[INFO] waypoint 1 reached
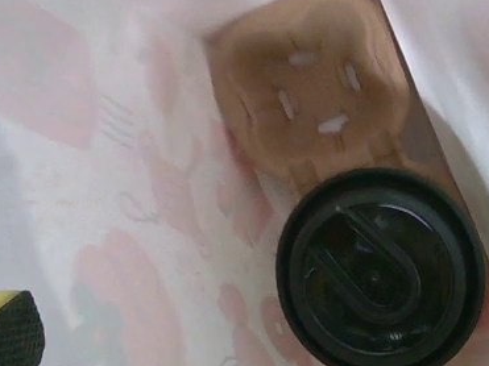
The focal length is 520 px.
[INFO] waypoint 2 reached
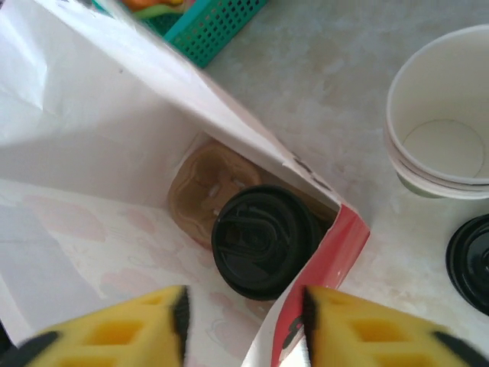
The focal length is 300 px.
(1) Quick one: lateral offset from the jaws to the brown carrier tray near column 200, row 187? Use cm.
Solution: 4.7 cm to the left.
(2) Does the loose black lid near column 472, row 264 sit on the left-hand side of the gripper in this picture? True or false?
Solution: False.
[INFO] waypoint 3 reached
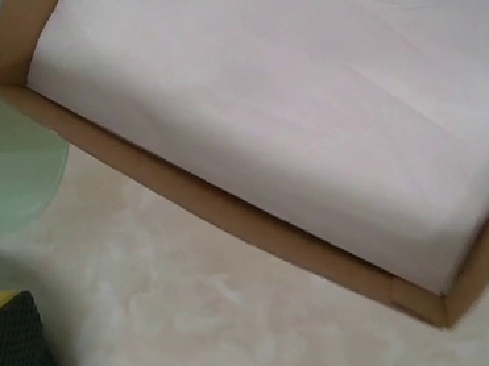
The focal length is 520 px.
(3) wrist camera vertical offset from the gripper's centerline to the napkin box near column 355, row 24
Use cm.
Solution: 1.9 cm up.
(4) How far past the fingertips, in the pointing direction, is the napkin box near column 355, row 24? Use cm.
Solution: About 13.0 cm.
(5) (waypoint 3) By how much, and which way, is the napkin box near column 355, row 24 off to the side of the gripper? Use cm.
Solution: 2.6 cm to the right.
